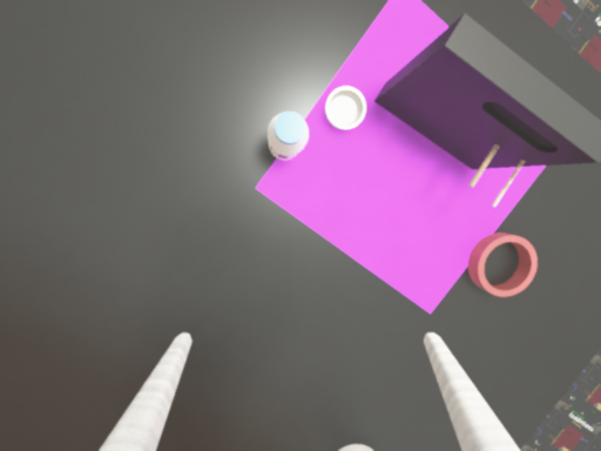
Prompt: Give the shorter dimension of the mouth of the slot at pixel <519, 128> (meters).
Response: 0.023

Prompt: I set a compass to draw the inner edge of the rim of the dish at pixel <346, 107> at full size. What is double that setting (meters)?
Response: 0.046

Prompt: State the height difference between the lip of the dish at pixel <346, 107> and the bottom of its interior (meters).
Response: 0.018

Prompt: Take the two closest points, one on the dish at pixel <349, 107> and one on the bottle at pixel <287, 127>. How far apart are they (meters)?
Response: 0.041

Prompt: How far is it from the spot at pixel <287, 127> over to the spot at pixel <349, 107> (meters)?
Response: 0.161

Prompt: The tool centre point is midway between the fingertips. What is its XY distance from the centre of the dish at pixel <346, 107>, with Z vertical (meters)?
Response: 0.172

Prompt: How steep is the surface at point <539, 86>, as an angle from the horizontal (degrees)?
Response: 0

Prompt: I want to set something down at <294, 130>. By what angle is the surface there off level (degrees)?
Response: 0

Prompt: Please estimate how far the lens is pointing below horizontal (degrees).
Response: 80

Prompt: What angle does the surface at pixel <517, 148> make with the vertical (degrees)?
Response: 0

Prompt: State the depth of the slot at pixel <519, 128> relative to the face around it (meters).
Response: 0.006

